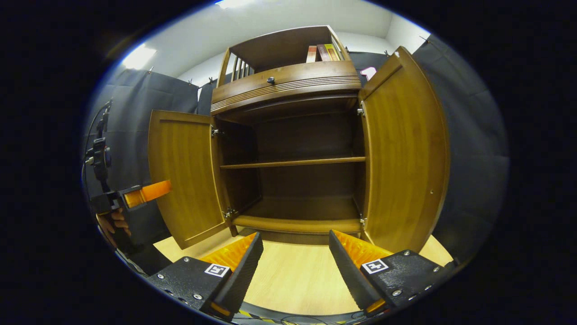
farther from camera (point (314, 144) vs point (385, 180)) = Point (314, 144).
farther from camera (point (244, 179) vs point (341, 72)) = Point (244, 179).
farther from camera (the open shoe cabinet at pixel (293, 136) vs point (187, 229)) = The open shoe cabinet at pixel (293, 136).
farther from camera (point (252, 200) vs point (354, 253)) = Point (252, 200).
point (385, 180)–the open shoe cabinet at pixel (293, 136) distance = 25.4 in.
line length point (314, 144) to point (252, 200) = 20.9 in.
